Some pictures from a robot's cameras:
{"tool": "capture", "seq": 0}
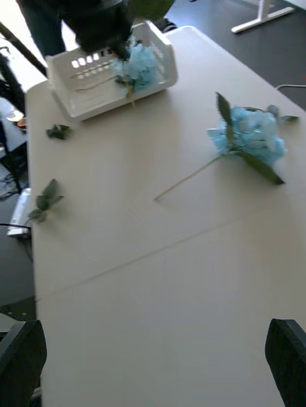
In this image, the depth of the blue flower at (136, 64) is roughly 0.705 m.
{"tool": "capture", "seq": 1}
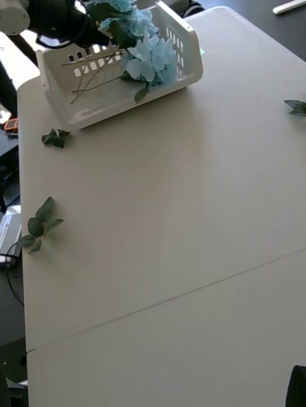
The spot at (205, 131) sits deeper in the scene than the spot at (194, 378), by 0.292 m.
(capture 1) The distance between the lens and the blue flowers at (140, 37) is 0.724 m.
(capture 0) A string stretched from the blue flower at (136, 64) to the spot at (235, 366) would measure 0.740 m.
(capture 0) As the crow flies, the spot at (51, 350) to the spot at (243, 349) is 0.318 m.
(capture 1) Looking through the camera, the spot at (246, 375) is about 0.389 m away.
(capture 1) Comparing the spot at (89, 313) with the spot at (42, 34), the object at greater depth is the spot at (42, 34).
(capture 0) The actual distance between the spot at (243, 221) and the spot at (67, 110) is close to 0.583 m.
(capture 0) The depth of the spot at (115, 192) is 0.598 m.
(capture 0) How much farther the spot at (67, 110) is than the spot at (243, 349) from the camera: 0.360 m.
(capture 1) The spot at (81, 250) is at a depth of 0.561 m.
